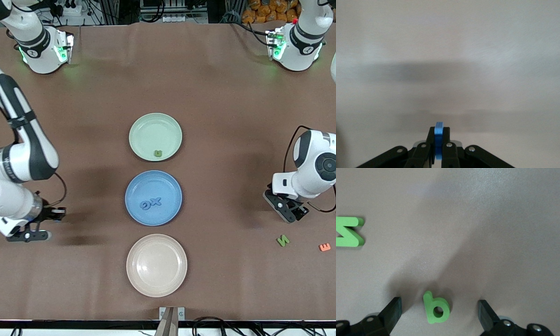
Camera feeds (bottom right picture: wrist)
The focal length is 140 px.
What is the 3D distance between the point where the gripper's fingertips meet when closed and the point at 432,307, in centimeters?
3.0

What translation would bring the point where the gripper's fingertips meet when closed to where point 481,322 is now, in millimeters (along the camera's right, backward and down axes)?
(43, 27, 8)

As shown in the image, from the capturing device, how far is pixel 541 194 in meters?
0.13

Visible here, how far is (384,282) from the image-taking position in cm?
14.5

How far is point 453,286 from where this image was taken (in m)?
0.14

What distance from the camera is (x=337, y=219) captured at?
0.437ft

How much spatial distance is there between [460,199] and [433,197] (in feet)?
0.09

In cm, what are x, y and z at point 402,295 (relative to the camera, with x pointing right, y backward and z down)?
(-5.0, -14.5, 4.6)

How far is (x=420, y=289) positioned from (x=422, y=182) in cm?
11.0

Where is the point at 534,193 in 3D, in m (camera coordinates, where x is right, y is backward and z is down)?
(0.084, -0.132, -0.059)

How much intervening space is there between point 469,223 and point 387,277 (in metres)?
0.10

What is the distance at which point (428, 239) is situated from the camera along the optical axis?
140 mm

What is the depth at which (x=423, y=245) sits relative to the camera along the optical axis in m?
0.14

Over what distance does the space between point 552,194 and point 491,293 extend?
11.4 centimetres

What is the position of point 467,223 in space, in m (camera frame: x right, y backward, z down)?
(0.018, -0.137, -0.030)

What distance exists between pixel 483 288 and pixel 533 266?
0.06 m

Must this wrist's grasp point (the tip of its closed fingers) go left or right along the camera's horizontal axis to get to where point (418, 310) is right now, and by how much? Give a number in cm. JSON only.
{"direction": "left", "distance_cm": 2.3}

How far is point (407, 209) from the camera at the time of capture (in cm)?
13.8

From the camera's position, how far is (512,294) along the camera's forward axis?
14.0cm

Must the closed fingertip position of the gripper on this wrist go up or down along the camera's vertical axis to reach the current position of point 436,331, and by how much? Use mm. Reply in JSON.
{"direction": "down", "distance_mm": 23}

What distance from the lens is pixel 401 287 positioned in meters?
0.14
